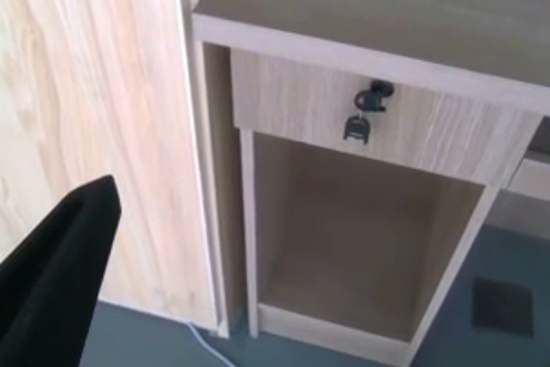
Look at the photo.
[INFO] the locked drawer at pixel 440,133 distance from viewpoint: 22 in
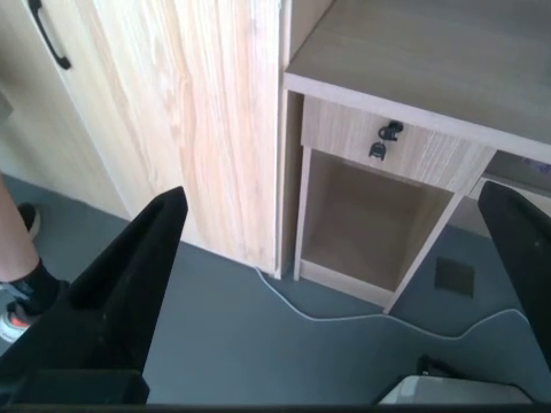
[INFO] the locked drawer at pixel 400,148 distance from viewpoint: 22 in
